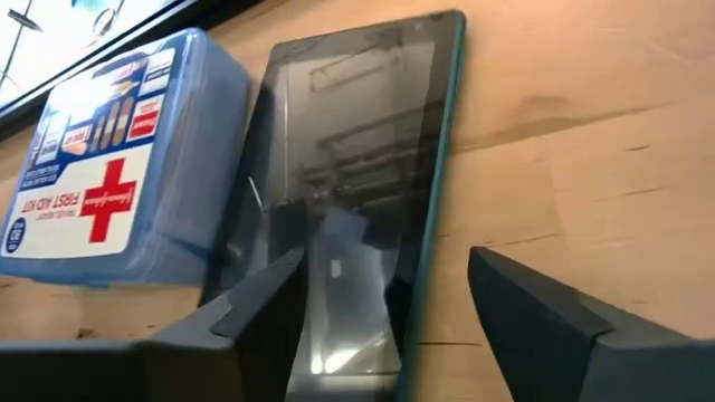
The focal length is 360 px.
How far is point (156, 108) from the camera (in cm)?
17.3
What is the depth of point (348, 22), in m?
0.190
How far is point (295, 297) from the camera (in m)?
0.087
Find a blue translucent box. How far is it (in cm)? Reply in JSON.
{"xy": [125, 182], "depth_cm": 16.7}
